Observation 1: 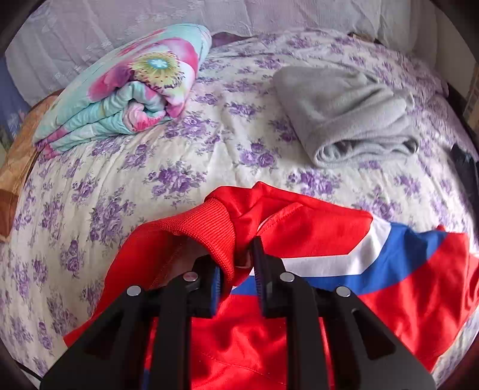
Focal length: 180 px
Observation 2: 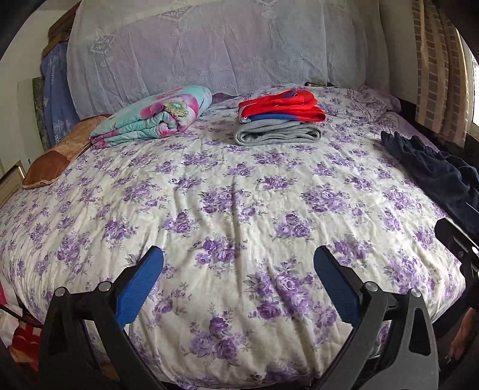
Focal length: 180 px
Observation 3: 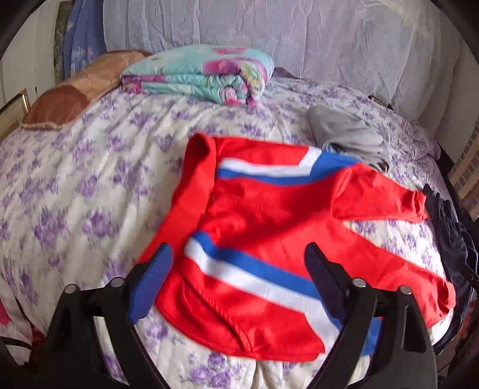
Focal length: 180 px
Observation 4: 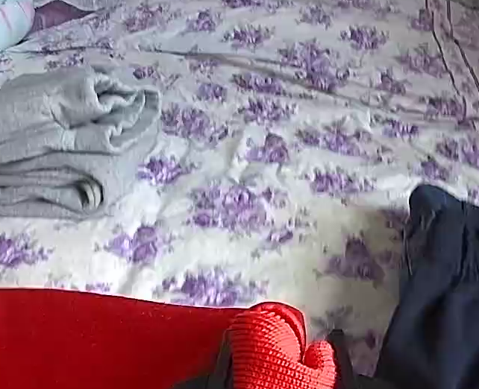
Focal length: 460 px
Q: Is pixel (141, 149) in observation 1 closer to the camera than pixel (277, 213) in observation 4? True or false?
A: True.
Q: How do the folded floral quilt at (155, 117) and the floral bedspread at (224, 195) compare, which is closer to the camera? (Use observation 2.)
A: floral bedspread
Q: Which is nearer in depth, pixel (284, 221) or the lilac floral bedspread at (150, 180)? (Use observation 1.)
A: pixel (284, 221)
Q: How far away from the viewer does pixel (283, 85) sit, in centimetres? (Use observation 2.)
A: 73
